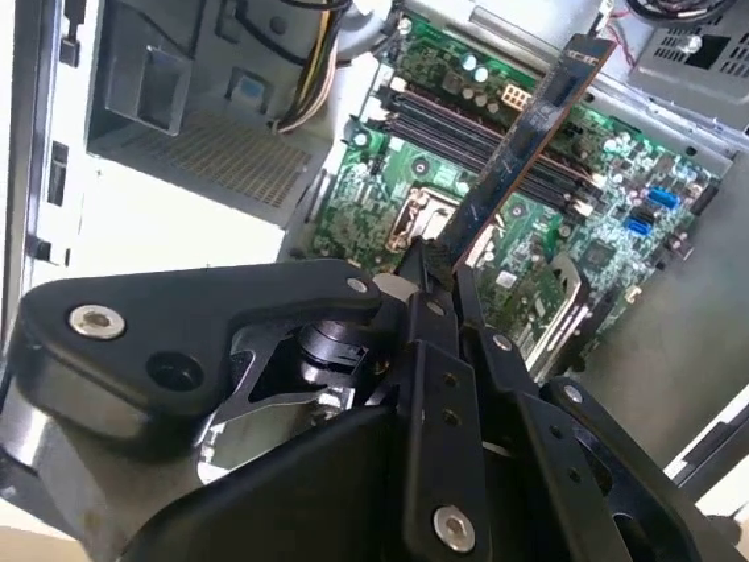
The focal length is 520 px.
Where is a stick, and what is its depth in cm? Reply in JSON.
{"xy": [529, 133], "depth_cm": 14.8}
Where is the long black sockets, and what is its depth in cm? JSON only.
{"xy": [455, 120], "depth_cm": 33.1}
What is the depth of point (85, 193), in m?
0.21
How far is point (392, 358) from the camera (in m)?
0.11
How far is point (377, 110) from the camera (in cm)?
31.9
